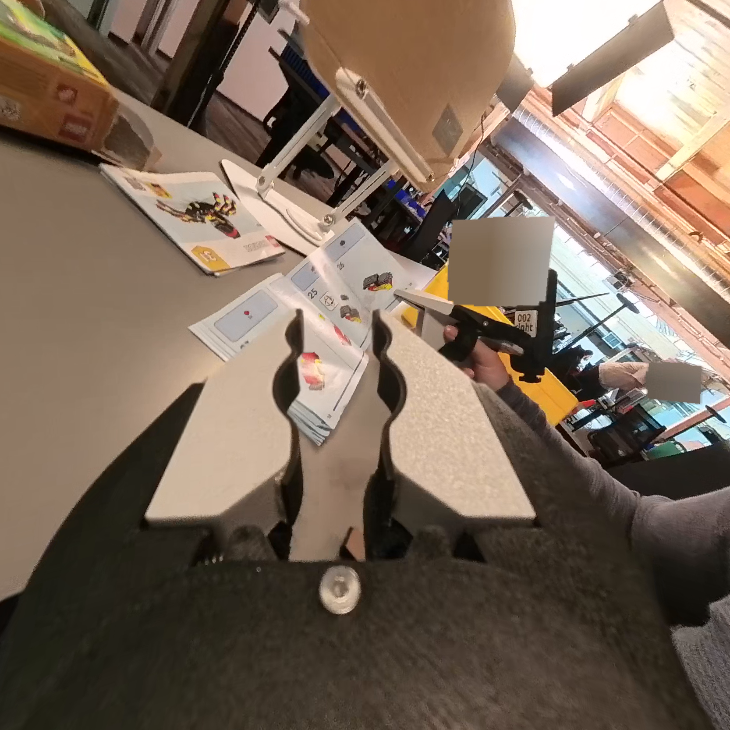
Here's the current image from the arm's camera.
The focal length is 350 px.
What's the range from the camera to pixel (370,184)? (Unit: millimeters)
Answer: That's 512 mm.
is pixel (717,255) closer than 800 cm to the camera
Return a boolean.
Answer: true
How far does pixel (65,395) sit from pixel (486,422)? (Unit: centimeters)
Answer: About 14.6 cm.
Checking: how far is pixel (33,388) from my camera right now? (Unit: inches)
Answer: I'd say 4.7 in.
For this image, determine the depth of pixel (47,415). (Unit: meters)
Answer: 0.117 m.
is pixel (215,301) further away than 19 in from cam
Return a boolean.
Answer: false
